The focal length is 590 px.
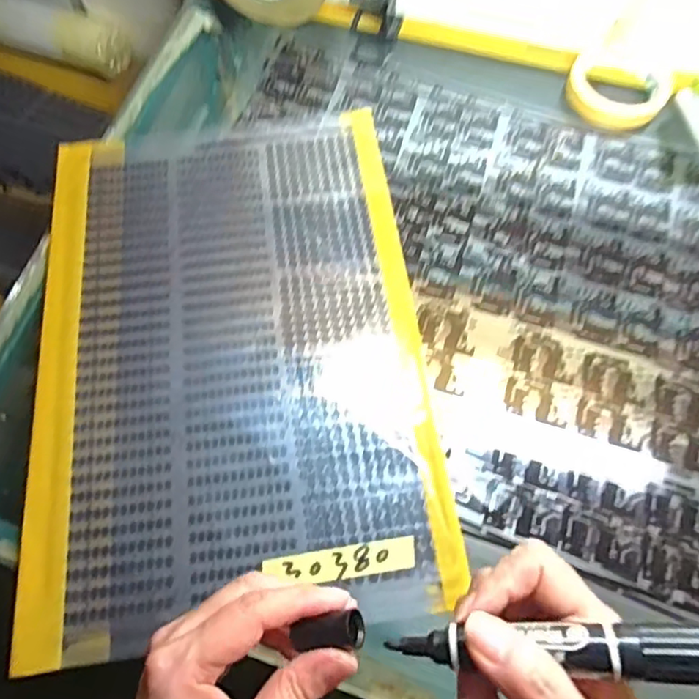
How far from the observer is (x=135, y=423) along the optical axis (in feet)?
1.600

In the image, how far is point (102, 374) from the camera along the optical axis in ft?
1.621

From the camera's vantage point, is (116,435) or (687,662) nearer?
(687,662)

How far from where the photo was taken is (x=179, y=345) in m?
0.508

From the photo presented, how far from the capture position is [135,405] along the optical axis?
0.491 m

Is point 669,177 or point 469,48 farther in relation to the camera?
point 469,48

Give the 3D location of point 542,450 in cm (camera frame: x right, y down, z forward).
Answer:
(15.2, 7.7, 48.6)

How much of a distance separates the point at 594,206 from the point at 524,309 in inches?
5.41

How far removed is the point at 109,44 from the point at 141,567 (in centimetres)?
76.6

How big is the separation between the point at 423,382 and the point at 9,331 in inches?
14.51

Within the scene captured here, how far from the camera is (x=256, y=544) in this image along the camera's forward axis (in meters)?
0.457

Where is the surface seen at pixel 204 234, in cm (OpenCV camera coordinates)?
(-13.9, -11.0, 54.3)

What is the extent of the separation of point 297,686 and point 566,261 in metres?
0.419

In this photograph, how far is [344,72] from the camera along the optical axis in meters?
0.619

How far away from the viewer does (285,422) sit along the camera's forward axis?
487 mm

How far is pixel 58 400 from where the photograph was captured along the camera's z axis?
0.486 m

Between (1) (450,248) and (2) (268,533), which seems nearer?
(2) (268,533)

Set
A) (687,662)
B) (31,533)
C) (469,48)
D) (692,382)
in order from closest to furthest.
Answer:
(687,662), (31,533), (692,382), (469,48)

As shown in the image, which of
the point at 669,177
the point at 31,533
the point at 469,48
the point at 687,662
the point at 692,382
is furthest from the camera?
the point at 469,48

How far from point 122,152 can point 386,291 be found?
311 mm

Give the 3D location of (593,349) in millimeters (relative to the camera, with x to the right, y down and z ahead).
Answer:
(207, -2, 515)

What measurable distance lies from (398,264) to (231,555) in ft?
0.906

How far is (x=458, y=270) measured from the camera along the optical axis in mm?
537
